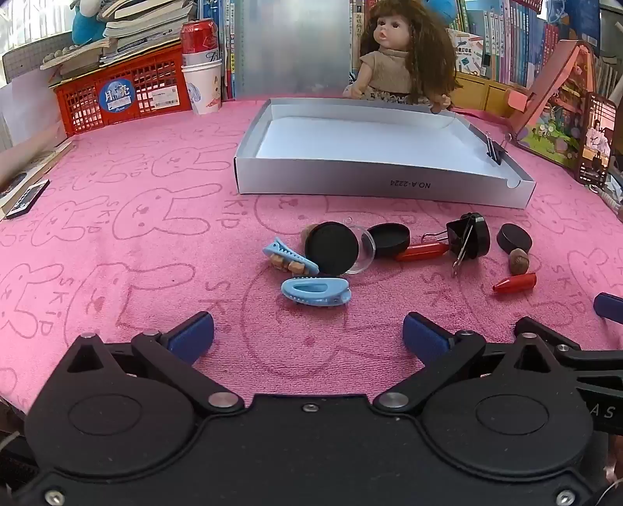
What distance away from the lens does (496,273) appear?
18.9cm

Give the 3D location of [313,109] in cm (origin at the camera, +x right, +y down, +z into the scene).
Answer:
(0.4, -20.7, 40.9)

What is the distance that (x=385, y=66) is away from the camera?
0.422 m

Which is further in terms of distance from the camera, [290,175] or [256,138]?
[256,138]

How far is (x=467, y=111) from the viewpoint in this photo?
20.64 inches

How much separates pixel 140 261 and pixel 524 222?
1.158 feet

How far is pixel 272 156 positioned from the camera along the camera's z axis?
31.1cm

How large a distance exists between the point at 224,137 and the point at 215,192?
0.147 m

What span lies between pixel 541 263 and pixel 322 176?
0.211 metres

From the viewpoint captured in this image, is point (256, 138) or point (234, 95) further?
point (234, 95)

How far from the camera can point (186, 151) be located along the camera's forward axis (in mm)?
340

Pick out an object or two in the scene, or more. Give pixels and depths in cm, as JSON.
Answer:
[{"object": "black binder clip", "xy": [461, 236], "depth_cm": 18.2}, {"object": "black puck", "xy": [514, 238], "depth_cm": 20.4}, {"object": "red crate", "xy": [117, 93], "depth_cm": 47.2}, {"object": "grey open box", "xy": [384, 187], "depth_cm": 24.5}, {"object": "nut", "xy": [519, 261], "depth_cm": 18.1}, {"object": "doll", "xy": [401, 55], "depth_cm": 40.3}]

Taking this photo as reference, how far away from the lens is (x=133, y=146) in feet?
1.223

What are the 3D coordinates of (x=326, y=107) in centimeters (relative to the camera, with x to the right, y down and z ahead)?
(2.5, -20.9, 40.6)

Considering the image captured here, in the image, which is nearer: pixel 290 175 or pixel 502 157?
pixel 290 175

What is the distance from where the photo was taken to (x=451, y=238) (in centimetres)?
18.7

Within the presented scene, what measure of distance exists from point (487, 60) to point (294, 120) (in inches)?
18.96

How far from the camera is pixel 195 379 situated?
66mm
